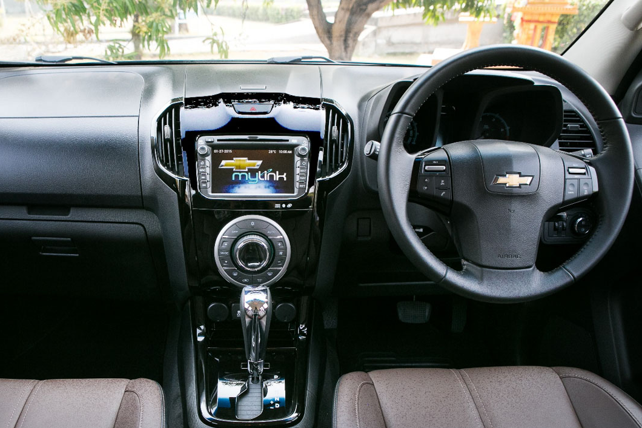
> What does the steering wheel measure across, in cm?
About 35.9 centimeters.
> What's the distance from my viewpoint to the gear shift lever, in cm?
About 99.0 centimeters.
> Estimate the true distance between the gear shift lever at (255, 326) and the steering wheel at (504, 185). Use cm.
About 42.0 centimeters.
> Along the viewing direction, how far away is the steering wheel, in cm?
About 90.8 centimeters.
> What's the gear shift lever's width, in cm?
About 4.3 centimeters.
